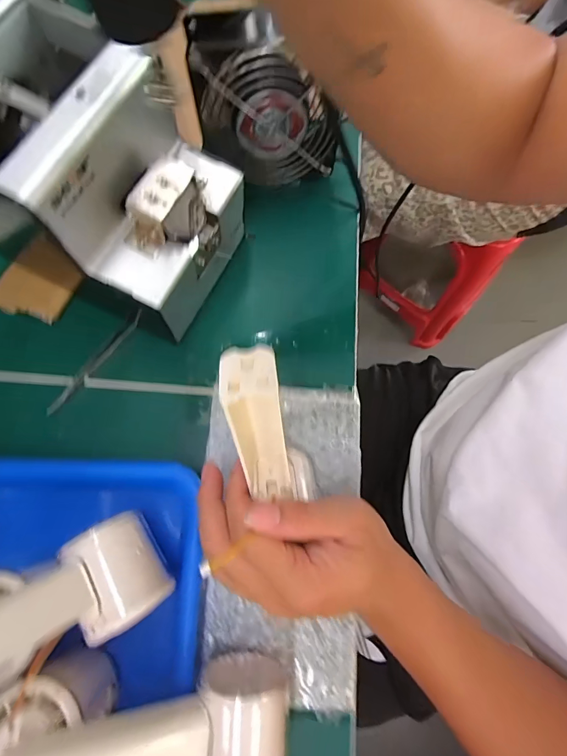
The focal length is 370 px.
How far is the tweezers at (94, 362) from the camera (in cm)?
31.3
